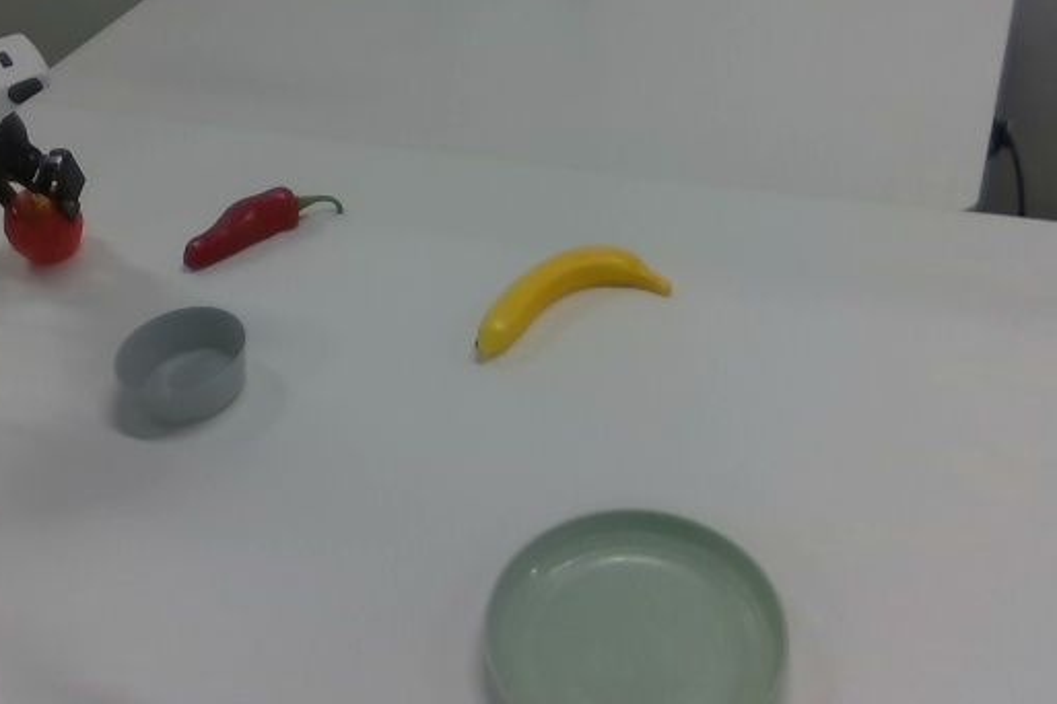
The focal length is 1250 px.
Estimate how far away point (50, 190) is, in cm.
127.4
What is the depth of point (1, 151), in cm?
119.9
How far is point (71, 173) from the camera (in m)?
1.258
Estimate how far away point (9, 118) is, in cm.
119.9
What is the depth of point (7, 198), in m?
1.331
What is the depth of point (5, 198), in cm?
132.7
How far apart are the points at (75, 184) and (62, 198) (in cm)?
2.2
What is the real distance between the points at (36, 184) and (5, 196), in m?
0.084
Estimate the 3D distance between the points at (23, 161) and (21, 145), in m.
0.019
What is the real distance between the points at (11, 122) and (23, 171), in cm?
6.5
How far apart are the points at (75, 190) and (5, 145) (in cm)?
9.8
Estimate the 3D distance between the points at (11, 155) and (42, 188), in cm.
6.4
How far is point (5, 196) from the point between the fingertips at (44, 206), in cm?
4.1
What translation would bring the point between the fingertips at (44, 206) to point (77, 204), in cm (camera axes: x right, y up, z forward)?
4.1, 0.2, -2.1
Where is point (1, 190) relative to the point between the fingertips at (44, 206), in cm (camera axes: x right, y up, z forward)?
-4.0, 1.7, -1.9
